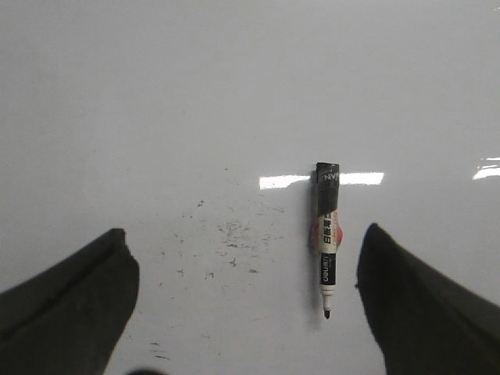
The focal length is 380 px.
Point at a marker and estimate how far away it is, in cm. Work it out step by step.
Pixel: (329, 232)
Endpoints: (325, 163), (331, 299)
Span in the image = √((331 − 325)² + (299 − 163)²) = 136 px
Physical span ≈ 12.3 cm
Depth = focal length × physical span / span in the image = 380 × 12.3 / 136 = 34.4 cm
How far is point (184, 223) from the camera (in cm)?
36.8
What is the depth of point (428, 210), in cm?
38.3
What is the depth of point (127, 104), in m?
0.373
